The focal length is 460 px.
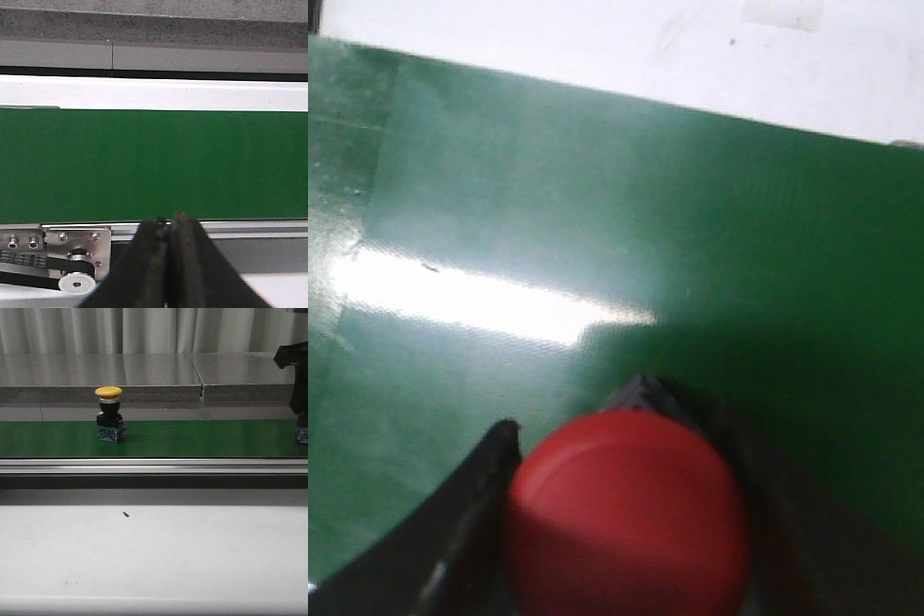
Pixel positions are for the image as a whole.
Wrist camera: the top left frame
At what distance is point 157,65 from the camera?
65.6cm

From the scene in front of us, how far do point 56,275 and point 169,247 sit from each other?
286mm

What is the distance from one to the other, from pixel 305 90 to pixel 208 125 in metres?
0.267

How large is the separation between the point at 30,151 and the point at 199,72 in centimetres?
32.7

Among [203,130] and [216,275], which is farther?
[203,130]

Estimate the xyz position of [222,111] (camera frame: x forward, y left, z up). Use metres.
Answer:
(0.485, -0.072, 0.045)

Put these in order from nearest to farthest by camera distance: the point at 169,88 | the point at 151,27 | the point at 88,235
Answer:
1. the point at 88,235
2. the point at 151,27
3. the point at 169,88

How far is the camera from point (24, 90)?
24.18 inches

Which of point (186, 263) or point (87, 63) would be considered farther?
point (87, 63)

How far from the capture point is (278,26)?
0.612m

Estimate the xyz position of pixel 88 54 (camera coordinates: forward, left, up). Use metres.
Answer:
(0.638, 0.089, 0.136)

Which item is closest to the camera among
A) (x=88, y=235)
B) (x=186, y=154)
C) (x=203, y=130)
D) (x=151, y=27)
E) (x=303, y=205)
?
(x=88, y=235)

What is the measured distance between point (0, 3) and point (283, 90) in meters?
0.395

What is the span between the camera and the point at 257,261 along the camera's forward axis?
1.419 feet

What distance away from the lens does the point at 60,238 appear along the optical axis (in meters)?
0.360

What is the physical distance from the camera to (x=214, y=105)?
2.031 feet

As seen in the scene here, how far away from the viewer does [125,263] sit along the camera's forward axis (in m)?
0.088

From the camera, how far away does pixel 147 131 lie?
45.3cm

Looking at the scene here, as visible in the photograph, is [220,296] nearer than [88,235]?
Yes

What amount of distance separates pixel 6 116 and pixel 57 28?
0.191 meters

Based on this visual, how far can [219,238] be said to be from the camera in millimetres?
383

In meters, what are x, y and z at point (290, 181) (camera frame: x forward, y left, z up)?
(0.410, -0.121, -0.024)

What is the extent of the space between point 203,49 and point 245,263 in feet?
1.055
